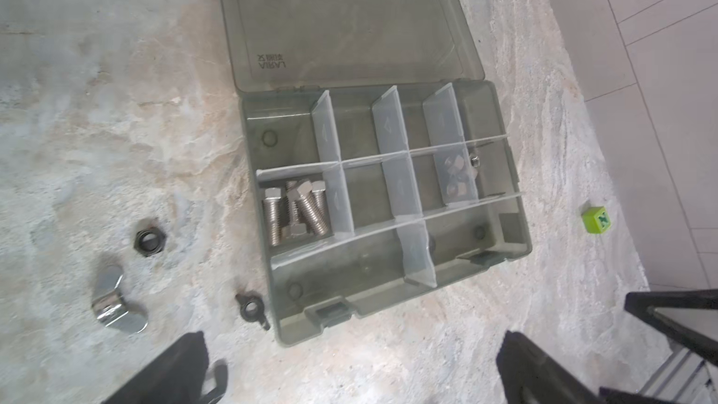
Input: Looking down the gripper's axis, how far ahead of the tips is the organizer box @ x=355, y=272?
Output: The organizer box @ x=355, y=272 is 187 mm ahead.
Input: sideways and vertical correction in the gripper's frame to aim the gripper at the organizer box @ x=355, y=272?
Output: Shift 5 mm right and 152 mm down.
